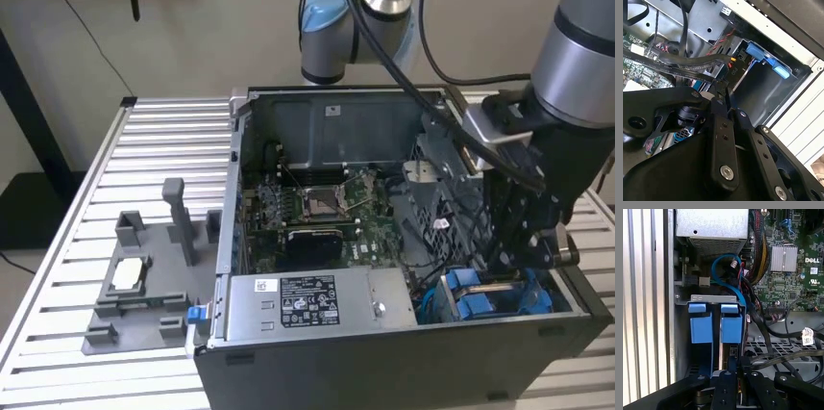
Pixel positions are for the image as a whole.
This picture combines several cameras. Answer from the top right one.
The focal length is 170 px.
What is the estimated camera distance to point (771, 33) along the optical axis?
0.131m

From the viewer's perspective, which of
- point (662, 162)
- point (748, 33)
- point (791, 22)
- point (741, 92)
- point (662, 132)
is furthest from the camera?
point (741, 92)

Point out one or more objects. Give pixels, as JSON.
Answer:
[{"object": "black flat disk wire", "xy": [678, 63]}]

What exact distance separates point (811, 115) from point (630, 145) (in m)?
0.386

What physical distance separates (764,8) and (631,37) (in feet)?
0.743

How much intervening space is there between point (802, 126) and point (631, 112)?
387 mm

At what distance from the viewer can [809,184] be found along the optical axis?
0.084m

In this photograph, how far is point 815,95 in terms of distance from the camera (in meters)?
0.352

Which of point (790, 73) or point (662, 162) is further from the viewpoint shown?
point (790, 73)

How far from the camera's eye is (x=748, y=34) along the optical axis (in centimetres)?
14.9

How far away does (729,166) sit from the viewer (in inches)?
2.66

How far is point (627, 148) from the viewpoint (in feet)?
0.208

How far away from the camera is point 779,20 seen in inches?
5.03

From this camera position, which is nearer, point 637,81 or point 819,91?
point 637,81

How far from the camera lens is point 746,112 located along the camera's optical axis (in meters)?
0.225

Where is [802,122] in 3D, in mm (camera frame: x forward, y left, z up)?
(379, -178, -49)

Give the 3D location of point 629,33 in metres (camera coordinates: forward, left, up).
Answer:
(0.257, 0.150, 0.108)

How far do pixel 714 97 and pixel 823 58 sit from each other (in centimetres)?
10.0
